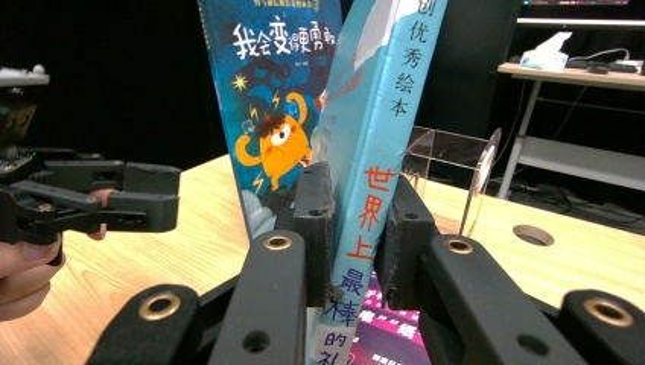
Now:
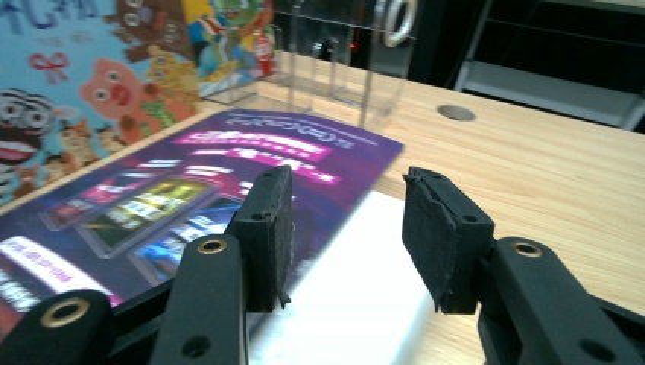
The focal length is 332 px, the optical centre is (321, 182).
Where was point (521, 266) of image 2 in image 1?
on the gripper
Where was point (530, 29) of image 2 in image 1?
[586, 107]
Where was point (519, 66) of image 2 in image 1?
[578, 141]
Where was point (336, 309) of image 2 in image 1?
out of view
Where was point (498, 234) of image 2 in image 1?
out of view
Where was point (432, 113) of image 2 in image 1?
[509, 236]
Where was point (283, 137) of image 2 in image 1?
hidden
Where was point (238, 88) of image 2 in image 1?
hidden
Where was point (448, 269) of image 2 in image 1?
on the gripper
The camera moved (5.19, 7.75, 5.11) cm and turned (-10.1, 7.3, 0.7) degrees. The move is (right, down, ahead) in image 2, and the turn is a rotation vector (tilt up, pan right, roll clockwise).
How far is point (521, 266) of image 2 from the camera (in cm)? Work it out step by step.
Match in image 1: it moves with the camera, so can't triangulate
Depth ≈ 6.2 cm
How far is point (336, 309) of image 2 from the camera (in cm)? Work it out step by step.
Match in image 1: out of view, so can't triangulate
Depth ≈ 14.2 cm
